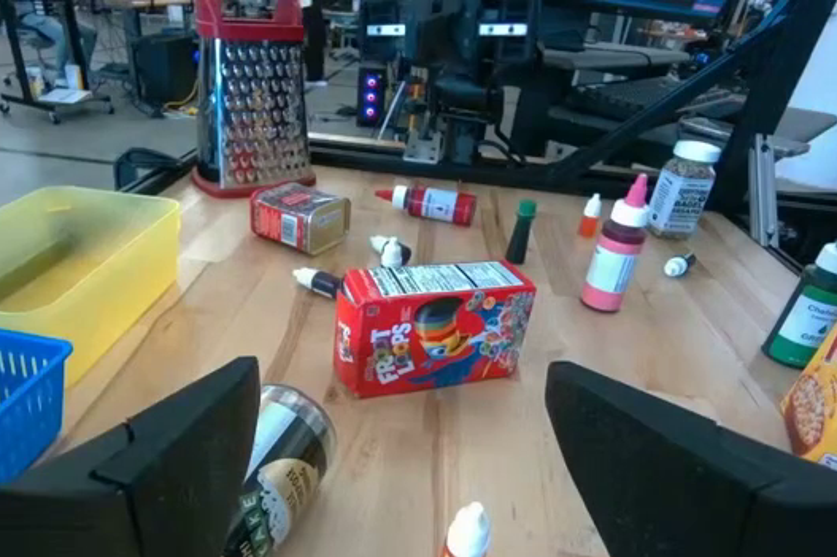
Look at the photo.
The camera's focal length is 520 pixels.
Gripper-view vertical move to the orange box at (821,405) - down
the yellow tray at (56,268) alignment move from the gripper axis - left 24 cm; down 6 cm
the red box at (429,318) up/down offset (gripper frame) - down 6 cm
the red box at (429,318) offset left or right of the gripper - right 3 cm
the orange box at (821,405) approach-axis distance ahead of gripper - 15 cm
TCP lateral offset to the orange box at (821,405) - right 25 cm
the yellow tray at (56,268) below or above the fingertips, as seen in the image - above
